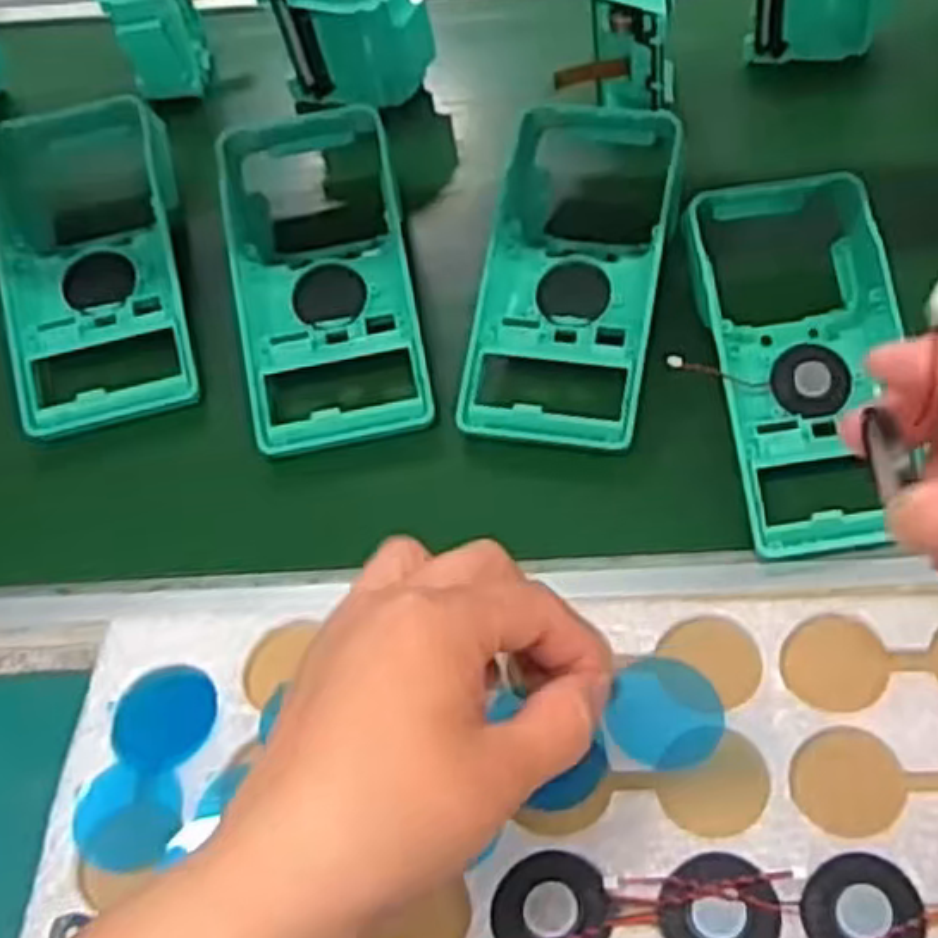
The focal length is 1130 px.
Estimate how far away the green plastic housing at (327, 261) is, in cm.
54.7
